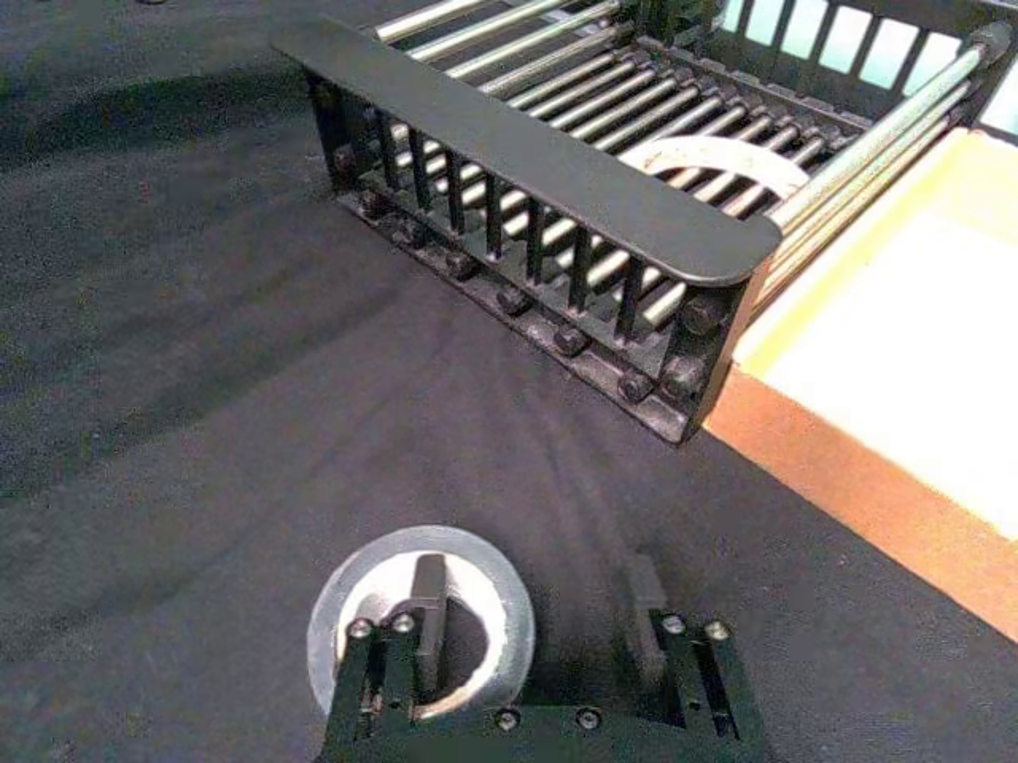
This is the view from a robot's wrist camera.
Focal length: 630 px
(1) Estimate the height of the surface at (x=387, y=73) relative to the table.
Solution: Its height is 0.086 m.
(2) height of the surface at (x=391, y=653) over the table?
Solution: Its height is 0.044 m.
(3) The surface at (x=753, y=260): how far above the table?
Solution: Its height is 0.087 m.
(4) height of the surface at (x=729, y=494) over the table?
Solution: It's 0.000 m up.
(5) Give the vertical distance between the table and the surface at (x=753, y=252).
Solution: It's 0.087 m up.
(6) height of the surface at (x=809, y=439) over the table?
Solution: Its height is 0.027 m.
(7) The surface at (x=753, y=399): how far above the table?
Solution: It's 0.029 m up.
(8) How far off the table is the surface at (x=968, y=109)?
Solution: It's 0.046 m up.
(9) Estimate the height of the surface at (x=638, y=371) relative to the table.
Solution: It's 0.017 m up.
